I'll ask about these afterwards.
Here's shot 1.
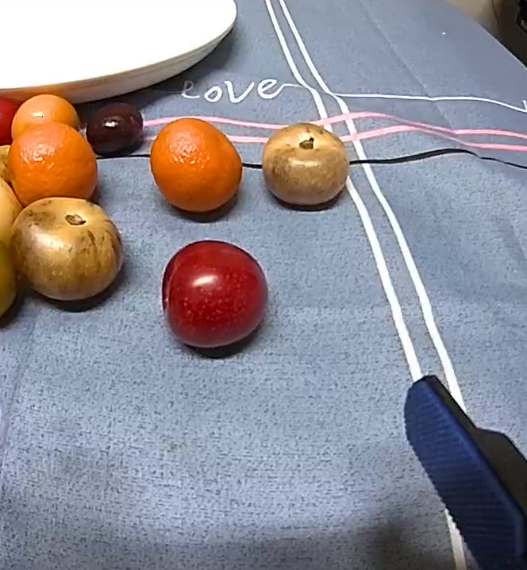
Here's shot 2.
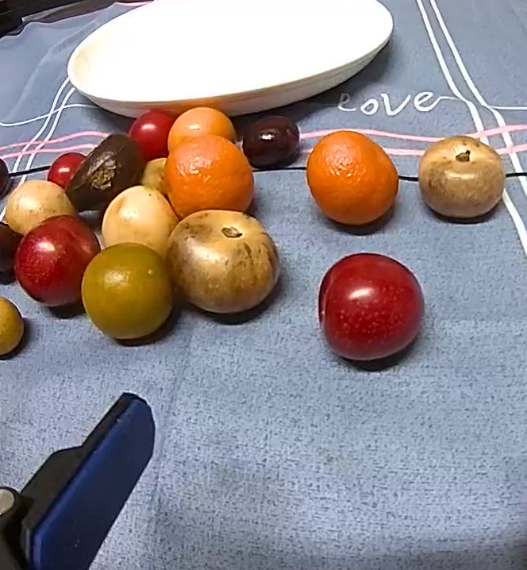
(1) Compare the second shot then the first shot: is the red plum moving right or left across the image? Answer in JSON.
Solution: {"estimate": "left"}
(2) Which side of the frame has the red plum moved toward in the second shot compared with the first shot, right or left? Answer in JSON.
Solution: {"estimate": "right"}
